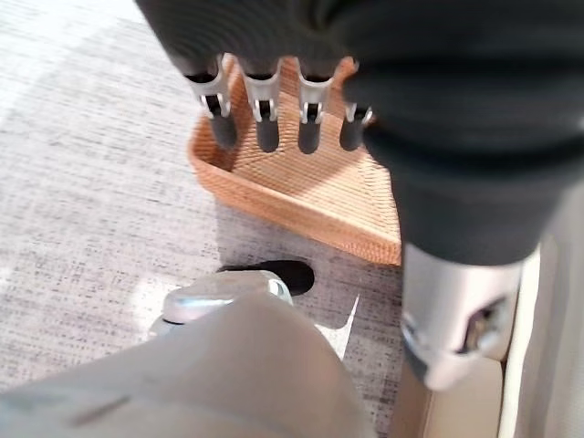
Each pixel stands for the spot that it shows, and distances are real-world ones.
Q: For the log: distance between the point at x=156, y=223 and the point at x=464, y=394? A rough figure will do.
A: Just about 23 inches.
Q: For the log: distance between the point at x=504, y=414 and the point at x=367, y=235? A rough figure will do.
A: Just about 11 inches.
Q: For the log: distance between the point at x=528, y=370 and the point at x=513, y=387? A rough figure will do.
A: Just about 1 inch.
